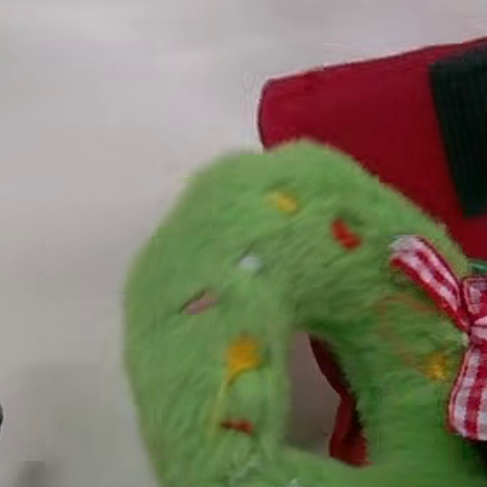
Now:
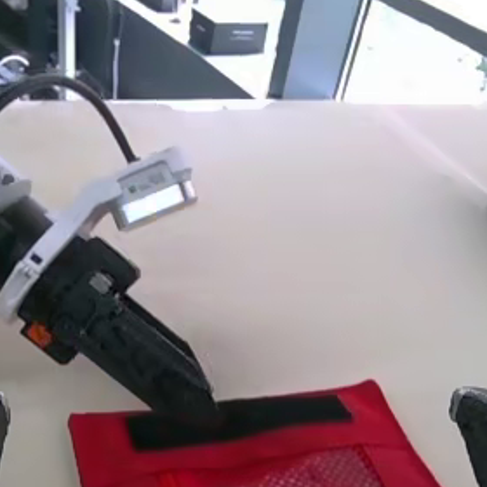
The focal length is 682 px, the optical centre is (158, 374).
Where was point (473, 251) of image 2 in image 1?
out of view
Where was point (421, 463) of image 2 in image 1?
out of view
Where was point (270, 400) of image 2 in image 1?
out of view
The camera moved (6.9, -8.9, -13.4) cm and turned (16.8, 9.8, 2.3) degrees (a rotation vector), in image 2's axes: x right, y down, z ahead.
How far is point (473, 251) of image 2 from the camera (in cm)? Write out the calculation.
Match in image 1: out of view, so can't triangulate
Depth by eye ≈ 54.1 cm
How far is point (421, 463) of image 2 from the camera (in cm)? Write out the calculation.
Match in image 1: out of view, so can't triangulate
Depth by eye ≈ 35.6 cm
